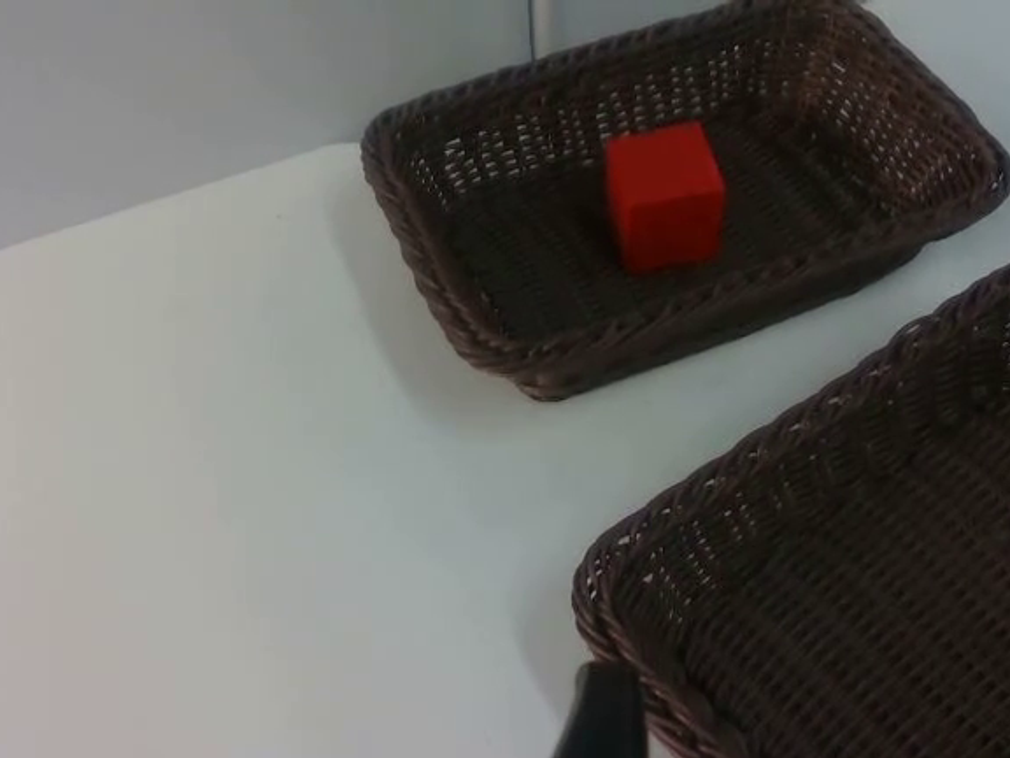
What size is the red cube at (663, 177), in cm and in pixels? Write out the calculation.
Real size ≈ 6.8 cm
Edge pixels: (654, 131), (680, 263)
Size in the image = sqrt((680 - 654)^2 + (263 - 131)^2) = 135 px
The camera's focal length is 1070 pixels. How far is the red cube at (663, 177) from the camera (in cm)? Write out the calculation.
Depth = focal length * real size / size in the image = 1070 * 6.8 / 135 = 53.9 cm
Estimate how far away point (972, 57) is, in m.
0.684
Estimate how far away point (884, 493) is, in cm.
49.4
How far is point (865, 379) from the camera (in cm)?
46.7
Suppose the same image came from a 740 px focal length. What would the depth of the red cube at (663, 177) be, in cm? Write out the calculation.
Depth = focal length * real size / size in the image = 740 * 6.8 / 135 = 37.3 cm
